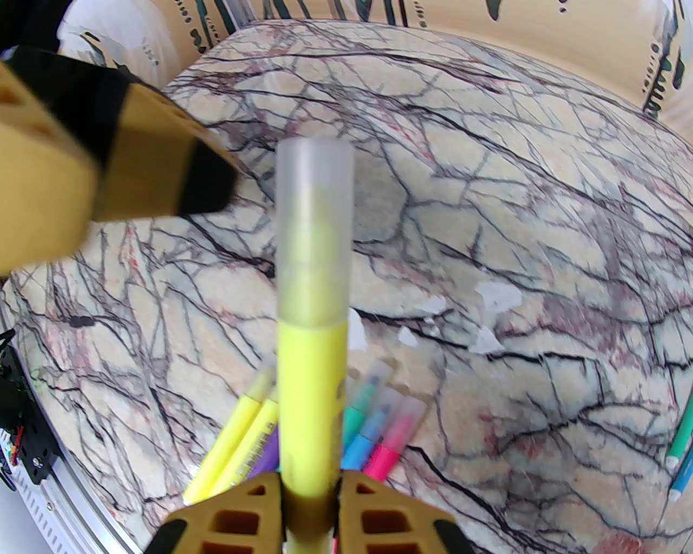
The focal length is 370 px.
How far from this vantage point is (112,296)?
1.091 feet

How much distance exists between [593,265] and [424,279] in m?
0.147

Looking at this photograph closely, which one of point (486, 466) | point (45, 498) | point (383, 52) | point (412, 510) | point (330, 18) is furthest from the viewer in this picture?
point (330, 18)

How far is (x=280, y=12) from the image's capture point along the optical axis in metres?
0.574

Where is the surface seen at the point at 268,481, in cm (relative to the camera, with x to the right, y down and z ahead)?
(-1.1, 4.9, 7.8)

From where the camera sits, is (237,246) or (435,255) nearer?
(435,255)

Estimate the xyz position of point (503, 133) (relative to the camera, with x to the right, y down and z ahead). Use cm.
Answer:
(19.0, -14.6, 30.0)

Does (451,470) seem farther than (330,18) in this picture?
No

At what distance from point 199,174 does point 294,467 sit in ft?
0.307

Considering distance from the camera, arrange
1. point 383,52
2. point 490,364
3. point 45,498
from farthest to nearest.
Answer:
point 383,52, point 45,498, point 490,364

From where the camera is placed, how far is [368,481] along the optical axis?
7.8 centimetres

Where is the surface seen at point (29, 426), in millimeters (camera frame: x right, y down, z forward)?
(-312, 162, 276)

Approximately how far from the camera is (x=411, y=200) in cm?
29.0

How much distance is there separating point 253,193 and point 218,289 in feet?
0.333

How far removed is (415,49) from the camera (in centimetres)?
40.0

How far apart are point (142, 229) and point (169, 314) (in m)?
0.121

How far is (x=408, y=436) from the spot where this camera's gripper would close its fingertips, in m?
0.136

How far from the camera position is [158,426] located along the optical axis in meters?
0.257

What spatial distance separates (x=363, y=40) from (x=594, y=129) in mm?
340

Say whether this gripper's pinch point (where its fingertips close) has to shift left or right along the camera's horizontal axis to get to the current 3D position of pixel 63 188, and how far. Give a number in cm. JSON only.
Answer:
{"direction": "left", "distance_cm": 3.9}

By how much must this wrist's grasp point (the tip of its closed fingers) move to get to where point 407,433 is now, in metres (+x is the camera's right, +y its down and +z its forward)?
(0.057, 0.045, 0.114)

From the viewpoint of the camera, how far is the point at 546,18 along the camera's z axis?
0.298 metres

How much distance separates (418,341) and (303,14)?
2.110ft

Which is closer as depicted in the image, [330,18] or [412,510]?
[412,510]

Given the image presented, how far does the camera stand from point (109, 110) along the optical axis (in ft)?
0.351

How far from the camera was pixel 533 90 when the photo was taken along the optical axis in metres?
0.320

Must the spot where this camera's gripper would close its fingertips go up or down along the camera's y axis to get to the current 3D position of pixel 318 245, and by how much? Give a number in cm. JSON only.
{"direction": "up", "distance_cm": 5.5}
